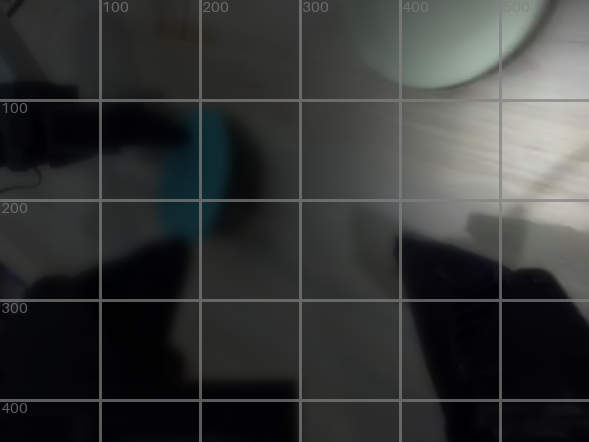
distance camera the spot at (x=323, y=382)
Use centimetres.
The camera is 34.3cm from the spot at (x=323, y=382).
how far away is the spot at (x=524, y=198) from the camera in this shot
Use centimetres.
Estimated at 24.4cm.
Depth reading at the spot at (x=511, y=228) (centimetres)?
25.0cm, roughly.
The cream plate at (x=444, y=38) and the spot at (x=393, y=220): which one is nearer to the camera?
The cream plate at (x=444, y=38), it seems.
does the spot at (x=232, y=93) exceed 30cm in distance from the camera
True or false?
True.
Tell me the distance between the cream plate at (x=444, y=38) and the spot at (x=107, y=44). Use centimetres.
It's about 34.2cm.
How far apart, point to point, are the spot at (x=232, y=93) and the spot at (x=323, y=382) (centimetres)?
That's roughly 23.6cm.
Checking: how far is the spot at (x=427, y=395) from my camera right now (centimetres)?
Approximately 29.4cm.
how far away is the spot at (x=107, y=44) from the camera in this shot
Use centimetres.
Looks like 44.5cm.
